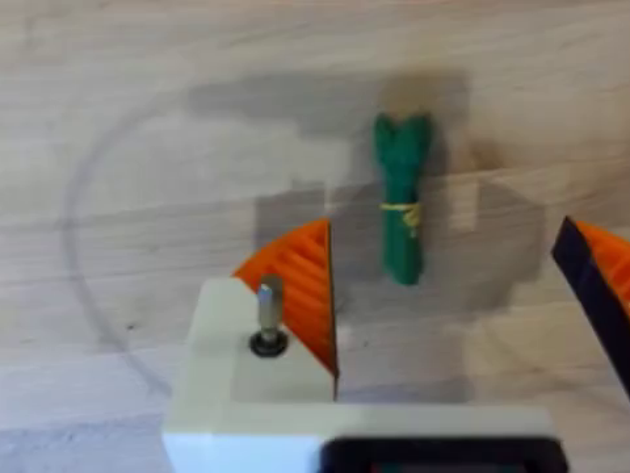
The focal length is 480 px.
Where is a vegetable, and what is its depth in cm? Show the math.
Location: (400, 196)
Edge pixels: (402, 113), (402, 284)
Size in pixels = 284 - 113 = 171 px
Actual size ≈ 10.3 cm
Distance = focal length * actual size / size in pixels = 480 * 10.3 / 171 = 28.9 cm
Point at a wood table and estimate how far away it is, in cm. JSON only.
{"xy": [74, 158], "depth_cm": 28.7}
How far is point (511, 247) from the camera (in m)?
0.30
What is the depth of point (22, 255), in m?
0.29
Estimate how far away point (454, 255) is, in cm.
30.1
